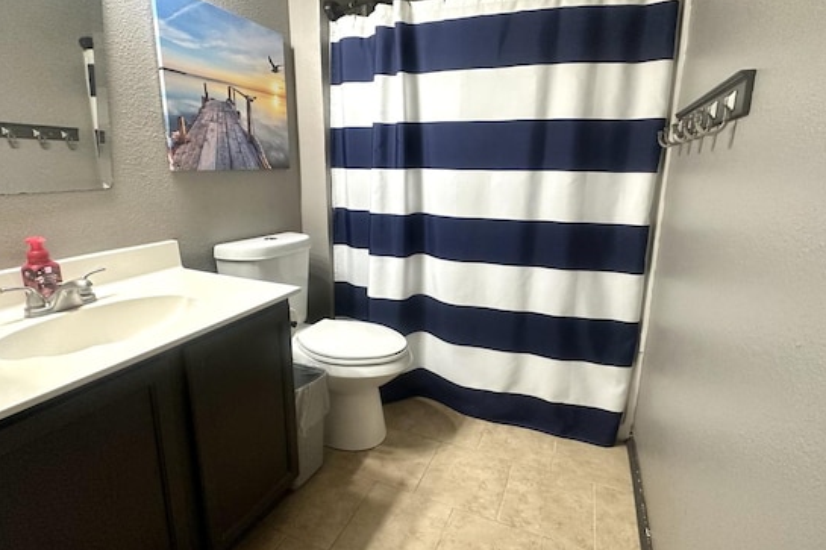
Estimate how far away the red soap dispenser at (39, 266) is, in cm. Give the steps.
Opposite edges: (35, 236), (45, 297)
Real size: about 15.4 cm
Apparent size = sqrt((45 - 35)^2 + (297 - 236)^2) = 62 px
Focal length: about 390 px
Distance = focal length * real size / apparent size = 390 * 15.4 / 62 = 96.9 cm
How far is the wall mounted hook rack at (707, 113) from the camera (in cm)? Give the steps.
Opposite edges: (657, 142), (756, 74)
Real size: about 27.2 cm
Apparent size = sqrt((756 - 657)^2 + (142 - 74)^2) = 120 px
Distance = focal length * real size / apparent size = 390 * 27.2 / 120 = 88.4 cm
